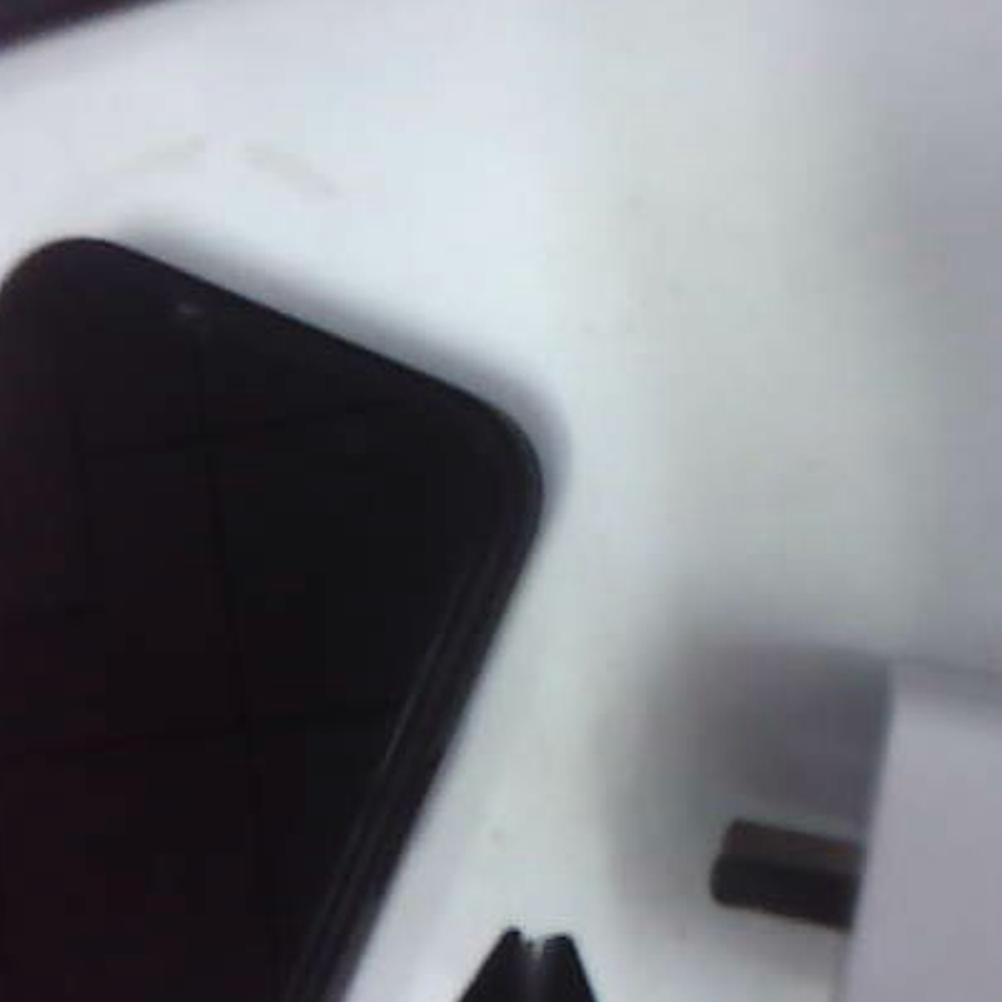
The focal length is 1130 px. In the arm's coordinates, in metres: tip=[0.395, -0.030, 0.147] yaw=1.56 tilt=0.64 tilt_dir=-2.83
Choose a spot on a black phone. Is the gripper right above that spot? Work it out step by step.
Black phone: at (176, 695)
Going straight down, the gripper lands at: (675, 825)
Offset right in the image ~ -0.065 m
Offset up in the image ~ 0.015 m
Image right, in the arm's axes = (cos(yaw), sin(yaw)) = (cos(1.56), sin(1.56)) = (0.011, 1.000)
Image up, in the arm's axes = (-sin(yaw), cos(yaw)) = (-1.000, 0.011)
Move = offset right * image right + offset up * image up = -0.065 * (0.011, 1.000) + 0.015 * (-1.000, 0.011) = (-0.016, -0.065) m
Target = tip + move = (0.395, -0.030) + (-0.016, -0.065) = (0.379, -0.095) m
Distance to move = sqrt((-0.016)**2 + (-0.065)**2) = 0.067 m
Lined up (within 0.02 m)? 0.067 >= 0.02, so no
